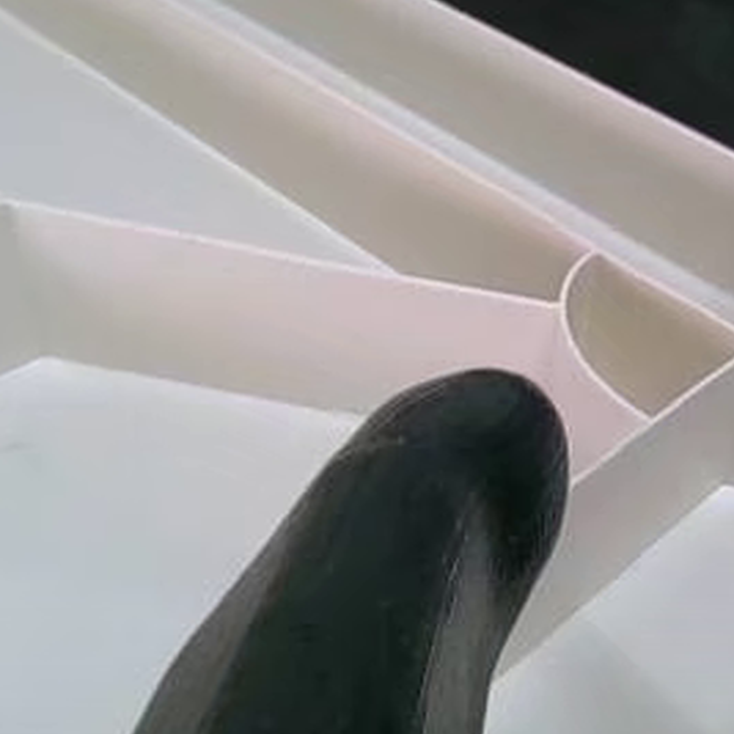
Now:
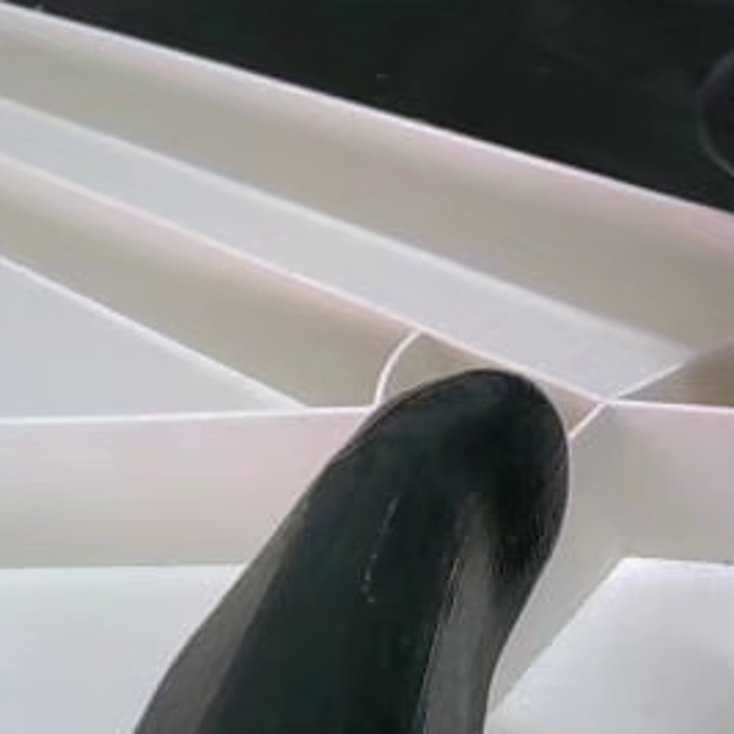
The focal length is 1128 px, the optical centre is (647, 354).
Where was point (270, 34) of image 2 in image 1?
out of view
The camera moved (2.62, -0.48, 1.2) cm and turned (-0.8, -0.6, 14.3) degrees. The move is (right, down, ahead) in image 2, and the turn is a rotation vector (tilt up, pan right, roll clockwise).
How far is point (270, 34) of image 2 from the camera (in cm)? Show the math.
In image 1: out of view, so can't triangulate
Depth ≈ 34.8 cm
